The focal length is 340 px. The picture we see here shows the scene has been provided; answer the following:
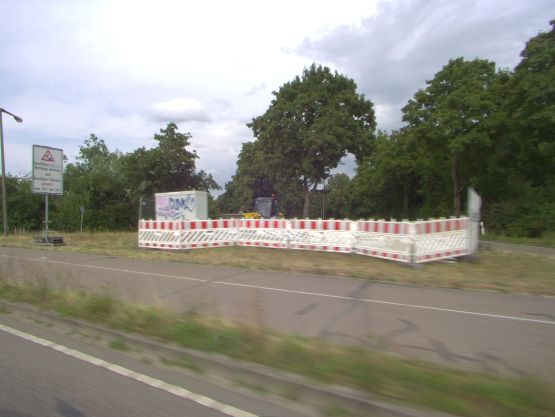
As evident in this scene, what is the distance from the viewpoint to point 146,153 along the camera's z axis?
32.0m

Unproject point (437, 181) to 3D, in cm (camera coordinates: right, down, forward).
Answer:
(1762, -289, 3842)

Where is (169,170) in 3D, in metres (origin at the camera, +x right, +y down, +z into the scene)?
(-9.92, -3.36, 30.77)

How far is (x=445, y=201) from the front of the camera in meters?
35.6

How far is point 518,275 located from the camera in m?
7.30

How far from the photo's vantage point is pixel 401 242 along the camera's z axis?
10.2 m

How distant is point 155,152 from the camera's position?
29.4 m

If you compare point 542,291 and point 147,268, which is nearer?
point 542,291

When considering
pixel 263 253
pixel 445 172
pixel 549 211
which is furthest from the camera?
pixel 445 172

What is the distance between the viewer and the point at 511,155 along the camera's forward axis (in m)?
25.1

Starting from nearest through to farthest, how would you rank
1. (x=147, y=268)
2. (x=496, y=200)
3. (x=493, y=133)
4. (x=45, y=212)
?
(x=147, y=268)
(x=493, y=133)
(x=496, y=200)
(x=45, y=212)

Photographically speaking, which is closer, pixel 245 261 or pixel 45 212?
pixel 245 261

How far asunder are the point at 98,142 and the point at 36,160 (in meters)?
40.4

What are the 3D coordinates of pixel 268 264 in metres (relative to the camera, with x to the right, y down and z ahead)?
(-0.25, 1.41, 8.94)

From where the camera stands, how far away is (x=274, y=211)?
21957 millimetres

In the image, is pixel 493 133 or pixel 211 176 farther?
pixel 211 176

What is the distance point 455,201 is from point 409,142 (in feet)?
21.4

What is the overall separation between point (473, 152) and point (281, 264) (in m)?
24.0

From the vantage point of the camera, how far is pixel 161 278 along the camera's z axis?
7.44 m

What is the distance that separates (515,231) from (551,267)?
1549 cm

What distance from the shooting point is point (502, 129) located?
2524cm

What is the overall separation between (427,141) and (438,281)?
2559 cm

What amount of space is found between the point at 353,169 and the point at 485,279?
48.8 meters
